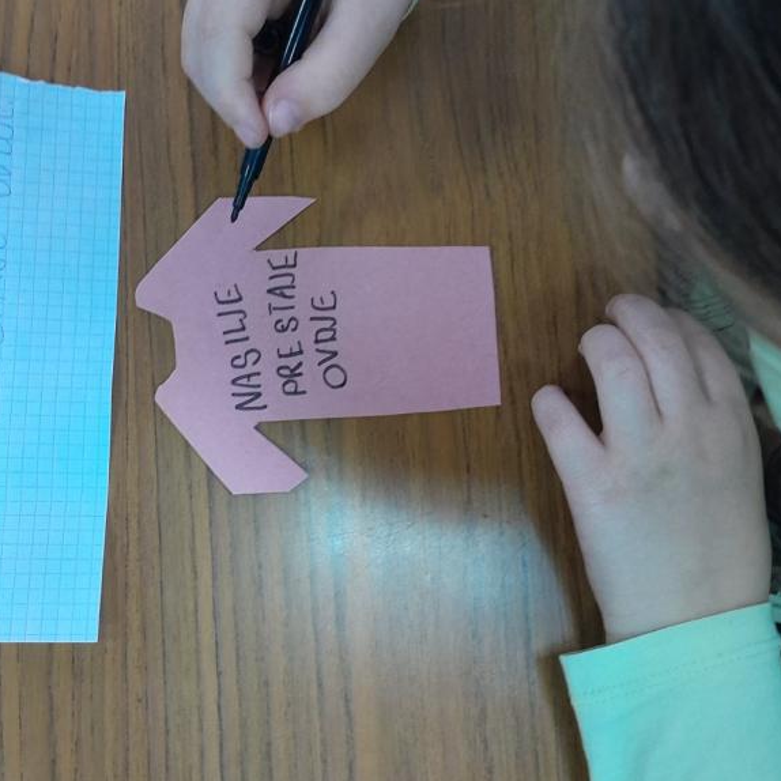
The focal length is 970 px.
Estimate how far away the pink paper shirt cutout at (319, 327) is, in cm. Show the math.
Edges: (135, 305), (495, 305)
Actual size ≈ 19.7 cm
Size in the image = 495 − 135 = 360 px
Depth = focal length × actual size / size in the image = 970 × 19.7 / 360 = 53.1 cm
